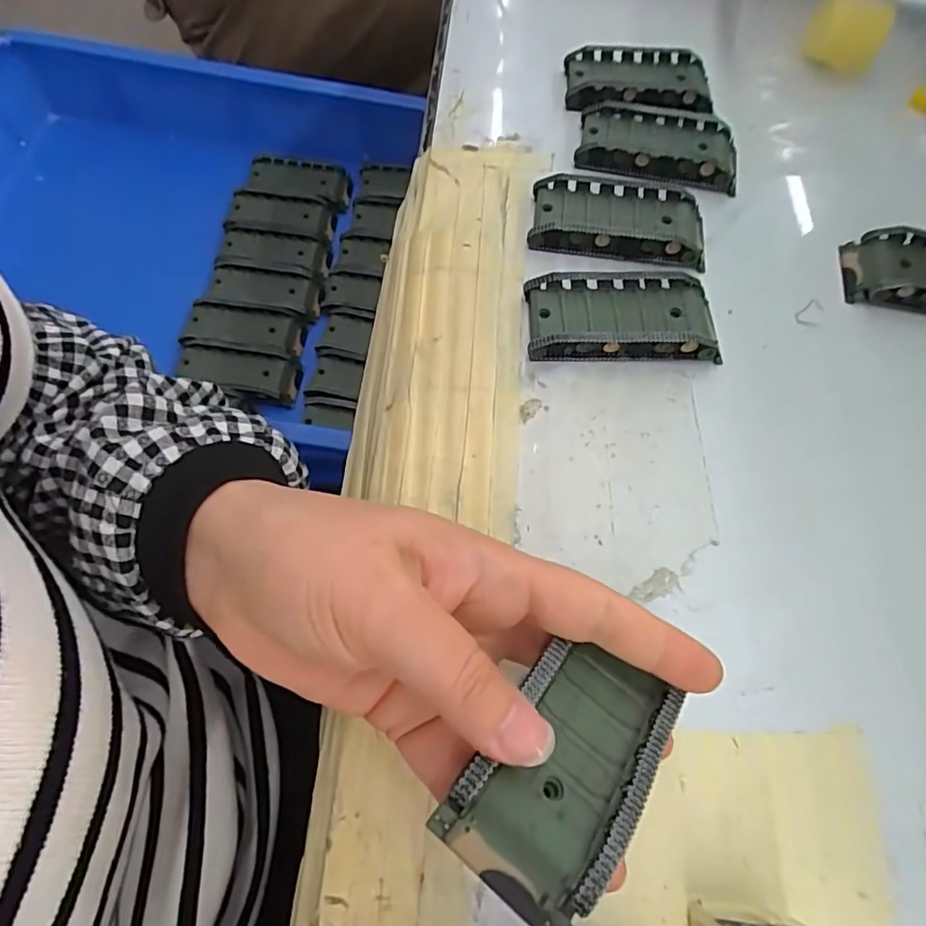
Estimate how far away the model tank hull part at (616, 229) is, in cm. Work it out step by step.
Edge pixels: (533, 209), (703, 232)
Real span ≈ 9.5 cm
Apparent span = √((703 − 533)² + (232 − 209)²) = 172 px
Focal length ≈ 560 px
Depth = focal length × real span / apparent span = 560 × 9.5 / 172 = 30.9 cm
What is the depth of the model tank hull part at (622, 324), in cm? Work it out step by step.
Edge pixels: (527, 313), (712, 317)
Real span ≈ 9.3 cm
Apparent span = √((712 − 527)² + (317 − 313)²) = 185 px
Depth = focal length × real span / apparent span = 560 × 9.3 / 185 = 28.2 cm
